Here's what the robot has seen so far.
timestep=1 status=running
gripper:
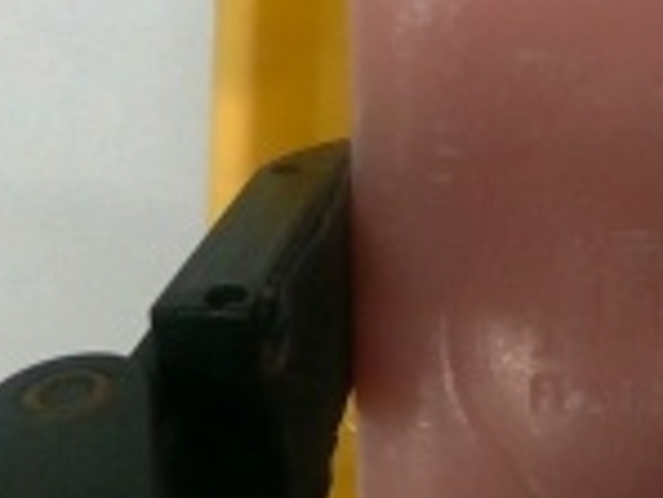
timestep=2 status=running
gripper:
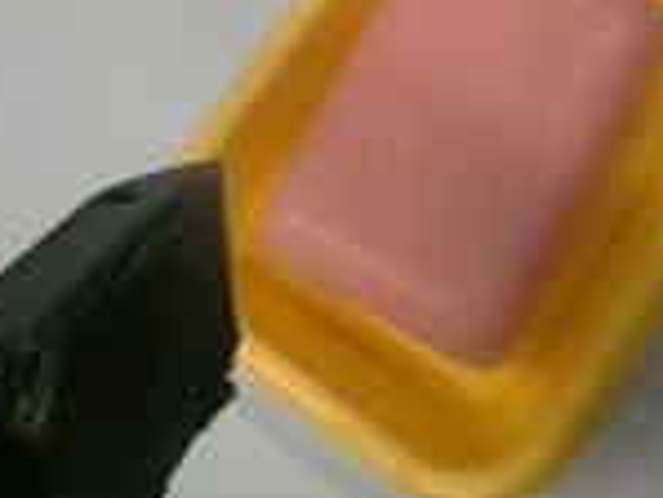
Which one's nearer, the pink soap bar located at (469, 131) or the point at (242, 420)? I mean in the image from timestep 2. The pink soap bar located at (469, 131)
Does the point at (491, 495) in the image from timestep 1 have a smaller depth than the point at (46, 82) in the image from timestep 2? Yes
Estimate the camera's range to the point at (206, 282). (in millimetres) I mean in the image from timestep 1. 76 mm
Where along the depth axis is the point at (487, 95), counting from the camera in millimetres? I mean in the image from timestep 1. 79 mm
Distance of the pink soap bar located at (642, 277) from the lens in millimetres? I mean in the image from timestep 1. 79 mm
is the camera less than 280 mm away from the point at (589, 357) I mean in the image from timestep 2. Yes
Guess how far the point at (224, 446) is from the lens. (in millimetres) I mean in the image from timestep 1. 75 mm
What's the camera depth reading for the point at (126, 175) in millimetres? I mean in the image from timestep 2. 239 mm
